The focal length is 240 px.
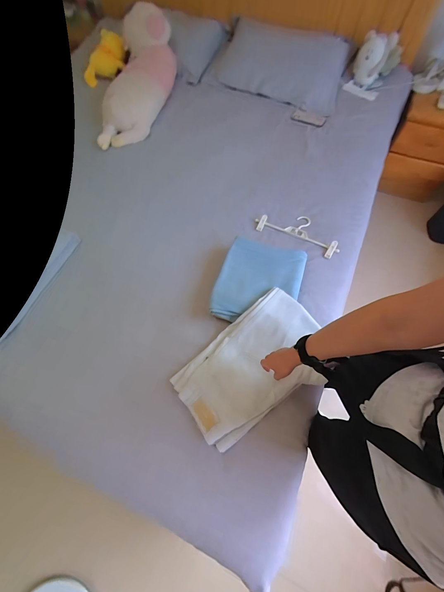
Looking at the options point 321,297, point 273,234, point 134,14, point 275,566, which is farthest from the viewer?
point 134,14

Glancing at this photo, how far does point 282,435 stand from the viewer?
63.5 centimetres

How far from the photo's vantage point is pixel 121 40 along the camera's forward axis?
3.861 ft

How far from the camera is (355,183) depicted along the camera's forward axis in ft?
3.380

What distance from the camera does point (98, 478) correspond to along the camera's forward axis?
62.3 cm

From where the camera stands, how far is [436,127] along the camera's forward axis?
4.007ft

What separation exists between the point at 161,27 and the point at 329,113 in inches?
34.12

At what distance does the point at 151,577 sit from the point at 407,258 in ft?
6.433

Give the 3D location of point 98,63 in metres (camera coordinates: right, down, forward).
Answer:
(-0.603, -1.135, 1.176)

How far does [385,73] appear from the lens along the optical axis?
1192 millimetres

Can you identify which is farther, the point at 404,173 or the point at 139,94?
the point at 404,173

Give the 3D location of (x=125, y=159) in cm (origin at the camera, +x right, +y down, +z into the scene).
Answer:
(-46.0, -64.8, 114.1)

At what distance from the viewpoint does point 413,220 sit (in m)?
1.489

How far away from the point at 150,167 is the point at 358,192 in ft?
3.135

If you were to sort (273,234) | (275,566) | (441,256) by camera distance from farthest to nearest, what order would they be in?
(441,256), (273,234), (275,566)

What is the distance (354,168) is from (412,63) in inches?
26.85

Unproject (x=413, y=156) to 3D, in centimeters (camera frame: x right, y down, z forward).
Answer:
(106.8, -78.2, 134.4)

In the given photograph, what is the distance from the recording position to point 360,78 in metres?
1.206

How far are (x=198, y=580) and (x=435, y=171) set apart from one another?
2.333 metres

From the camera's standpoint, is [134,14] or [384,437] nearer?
[384,437]

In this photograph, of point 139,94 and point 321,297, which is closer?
point 321,297

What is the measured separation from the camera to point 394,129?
1260mm

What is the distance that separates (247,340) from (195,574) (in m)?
1.046
